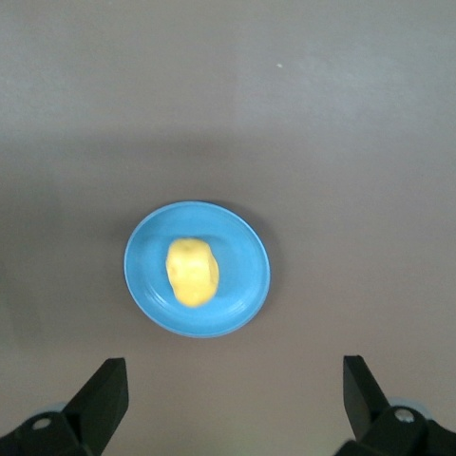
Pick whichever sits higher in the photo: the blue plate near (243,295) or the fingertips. The blue plate near (243,295)
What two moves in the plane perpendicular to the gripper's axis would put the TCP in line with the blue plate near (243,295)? 0.3 inches left and 2.8 inches down
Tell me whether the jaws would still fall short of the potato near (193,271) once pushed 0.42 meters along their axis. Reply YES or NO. NO
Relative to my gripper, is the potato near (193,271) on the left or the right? Left
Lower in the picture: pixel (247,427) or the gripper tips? Pixel (247,427)
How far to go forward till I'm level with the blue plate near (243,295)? About 13.4 inches
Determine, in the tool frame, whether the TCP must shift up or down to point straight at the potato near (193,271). Down
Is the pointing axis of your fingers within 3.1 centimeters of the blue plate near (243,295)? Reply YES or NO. NO
